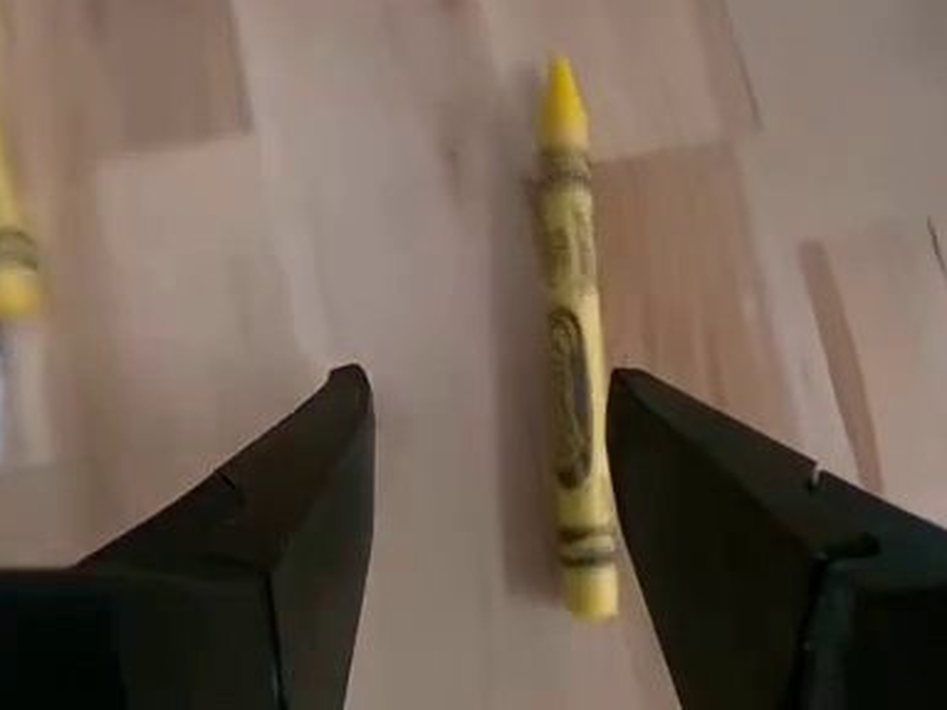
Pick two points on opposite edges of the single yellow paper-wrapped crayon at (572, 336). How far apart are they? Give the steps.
True size ~ 9.3 cm
Edges: (554, 58), (592, 616)
Size in pixels = sqrt((592 - 554)**2 + (616 - 58)**2) = 559 px
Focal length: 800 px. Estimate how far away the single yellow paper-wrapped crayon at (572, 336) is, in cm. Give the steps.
Distance = focal length * true size / size in pixels = 800 * 9.3 / 559 = 13.3 cm
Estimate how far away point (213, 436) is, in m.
0.14
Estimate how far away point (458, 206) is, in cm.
14.0
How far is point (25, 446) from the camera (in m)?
0.13
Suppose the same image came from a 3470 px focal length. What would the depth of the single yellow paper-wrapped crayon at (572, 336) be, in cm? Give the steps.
Distance = focal length * true size / size in pixels = 3470 * 9.3 / 559 = 57.7 cm
